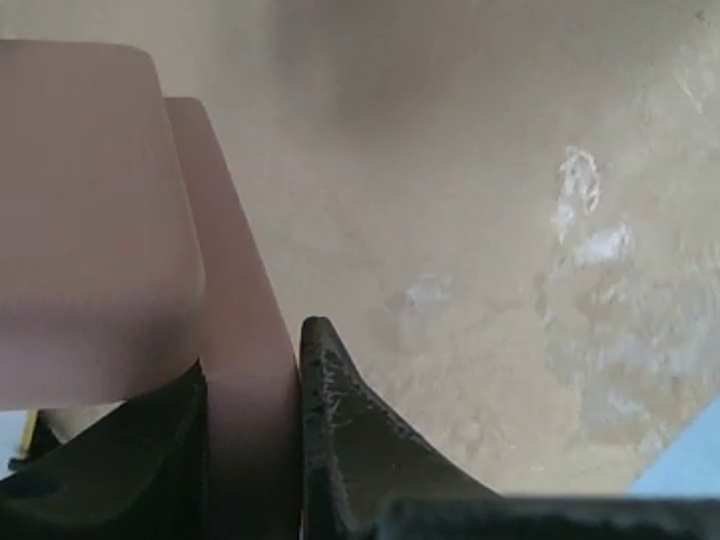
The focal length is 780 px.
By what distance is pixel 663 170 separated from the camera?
9.12 inches

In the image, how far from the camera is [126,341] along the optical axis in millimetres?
102

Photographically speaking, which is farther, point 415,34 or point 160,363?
point 415,34

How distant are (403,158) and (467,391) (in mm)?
103

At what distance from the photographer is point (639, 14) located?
0.697 ft

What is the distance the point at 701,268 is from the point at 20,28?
32.1 centimetres

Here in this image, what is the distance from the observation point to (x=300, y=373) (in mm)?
112

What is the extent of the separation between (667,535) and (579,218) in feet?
0.76

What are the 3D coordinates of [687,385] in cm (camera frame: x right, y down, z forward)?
(10.8, 3.8, 26.6)

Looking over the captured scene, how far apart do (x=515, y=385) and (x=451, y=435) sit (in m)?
0.05

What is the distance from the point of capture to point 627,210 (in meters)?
0.24

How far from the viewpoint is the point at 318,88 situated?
0.28 meters

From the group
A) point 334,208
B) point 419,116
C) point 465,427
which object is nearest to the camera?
point 419,116

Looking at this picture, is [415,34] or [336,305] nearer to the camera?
[415,34]

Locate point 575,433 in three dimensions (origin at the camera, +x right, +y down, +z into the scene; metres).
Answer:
(0.081, 0.061, 0.303)

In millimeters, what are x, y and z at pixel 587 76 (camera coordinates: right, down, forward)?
(67, -57, 229)

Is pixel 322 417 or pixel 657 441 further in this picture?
pixel 657 441

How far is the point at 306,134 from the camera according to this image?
0.30 metres

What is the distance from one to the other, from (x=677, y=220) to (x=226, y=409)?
183 millimetres

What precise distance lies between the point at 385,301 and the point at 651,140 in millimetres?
130

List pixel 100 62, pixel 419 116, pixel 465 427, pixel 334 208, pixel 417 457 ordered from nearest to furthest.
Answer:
pixel 417 457 < pixel 100 62 < pixel 419 116 < pixel 334 208 < pixel 465 427

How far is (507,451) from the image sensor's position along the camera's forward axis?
0.33 metres

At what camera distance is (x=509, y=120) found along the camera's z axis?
0.820 ft
